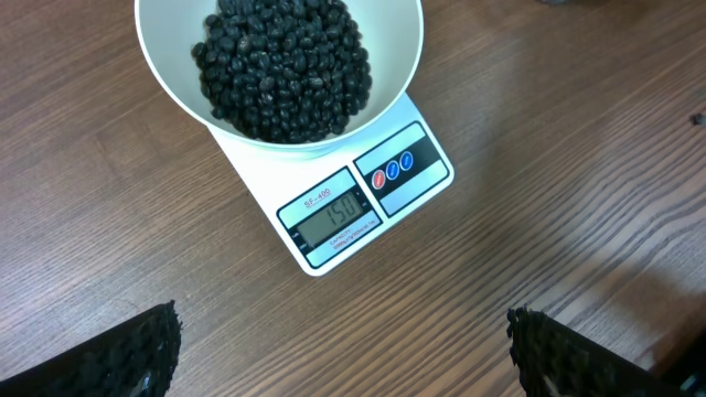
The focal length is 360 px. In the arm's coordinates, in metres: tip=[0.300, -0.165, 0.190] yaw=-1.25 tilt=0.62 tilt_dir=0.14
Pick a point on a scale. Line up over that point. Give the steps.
Scale: pixel (334, 197)
Where the gripper would land: (322, 277)
Offset right in the picture ≈ 0.008 m
Offset up in the picture ≈ 0.063 m
Picture right, in the arm's axes = (cos(yaw), sin(yaw)) = (cos(-1.25), sin(-1.25)) = (0.315, -0.949)
Picture up, in the arm's axes = (-sin(yaw), cos(yaw)) = (0.949, 0.315)
Move = offset right × picture right + offset up × picture up = 0.008 × (0.315, -0.949) + 0.063 × (0.949, 0.315) = (0.062, 0.012) m
New position = tip + move = (0.300, -0.165) + (0.062, 0.012) = (0.362, -0.153) m
Length of the move = √(0.062² + 0.012²) = 0.063 m
Lined up before moving (within 0.02 m)? 0.063 ≥ 0.02, so no
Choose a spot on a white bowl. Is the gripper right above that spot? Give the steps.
White bowl: pixel (168, 18)
Where the gripper would land: (322, 277)
Offset right in the picture ≈ -0.104 m
Offset up in the picture ≈ 0.163 m
Picture right, in the arm's axes = (cos(yaw), sin(yaw)) = (cos(-1.25), sin(-1.25)) = (0.315, -0.949)
Picture up, in the arm's axes = (-sin(yaw), cos(yaw)) = (0.949, 0.315)
Move = offset right × picture right + offset up × picture up = -0.104 × (0.315, -0.949) + 0.163 × (0.949, 0.315) = (0.122, 0.150) m
New position = tip + move = (0.300, -0.165) + (0.122, 0.150) = (0.422, -0.015) m
Length of the move = √(0.122² + 0.150²) = 0.193 m
Lined up (within 0.02 m)? 0.193 ≥ 0.02, so no
